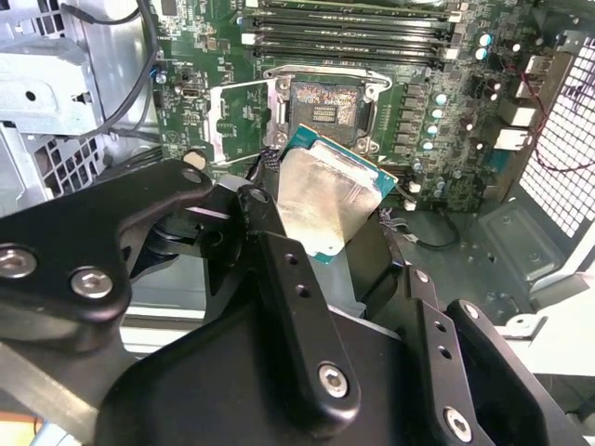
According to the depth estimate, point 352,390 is 6.3 cm from the camera.
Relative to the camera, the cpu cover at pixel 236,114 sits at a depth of 31.3 cm.
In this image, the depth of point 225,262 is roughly 11.1 cm.
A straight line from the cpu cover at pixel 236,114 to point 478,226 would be 22.7 cm long.
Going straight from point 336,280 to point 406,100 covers 15.5 cm.
